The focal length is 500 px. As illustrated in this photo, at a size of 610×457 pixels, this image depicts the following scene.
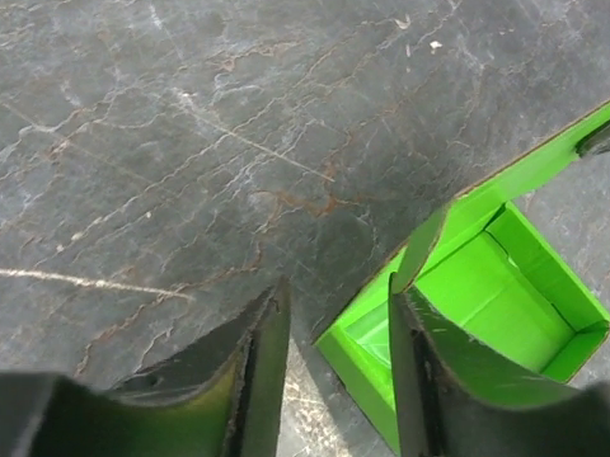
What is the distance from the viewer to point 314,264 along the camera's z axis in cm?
23.3

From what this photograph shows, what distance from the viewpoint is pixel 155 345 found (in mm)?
199

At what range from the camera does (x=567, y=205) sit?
311 millimetres

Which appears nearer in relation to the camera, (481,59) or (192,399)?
(192,399)

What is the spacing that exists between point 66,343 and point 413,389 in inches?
5.46

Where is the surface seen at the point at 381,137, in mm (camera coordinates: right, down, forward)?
(42, -49, 266)

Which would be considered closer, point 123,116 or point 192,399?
point 192,399

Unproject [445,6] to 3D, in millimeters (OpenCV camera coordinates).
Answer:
(90, -143, 311)

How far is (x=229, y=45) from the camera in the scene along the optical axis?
244 mm

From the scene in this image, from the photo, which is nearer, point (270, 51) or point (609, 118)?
point (609, 118)

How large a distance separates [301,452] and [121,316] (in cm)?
9.3

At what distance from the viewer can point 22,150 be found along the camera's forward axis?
0.651 feet

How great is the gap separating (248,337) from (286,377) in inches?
4.90

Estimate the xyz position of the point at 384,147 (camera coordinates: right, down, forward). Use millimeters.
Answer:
(43, -43, 265)

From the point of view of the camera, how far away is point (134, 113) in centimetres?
21.8

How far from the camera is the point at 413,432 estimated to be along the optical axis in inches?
4.13

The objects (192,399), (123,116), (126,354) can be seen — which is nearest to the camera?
(192,399)

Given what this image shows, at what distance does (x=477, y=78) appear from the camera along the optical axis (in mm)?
306

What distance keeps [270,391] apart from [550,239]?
244 millimetres

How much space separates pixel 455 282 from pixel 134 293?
0.457 feet

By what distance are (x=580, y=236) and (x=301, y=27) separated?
0.217 m

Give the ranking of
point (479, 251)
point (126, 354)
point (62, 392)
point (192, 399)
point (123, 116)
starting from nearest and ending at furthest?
point (62, 392), point (192, 399), point (126, 354), point (123, 116), point (479, 251)

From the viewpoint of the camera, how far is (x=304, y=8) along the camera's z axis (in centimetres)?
26.7
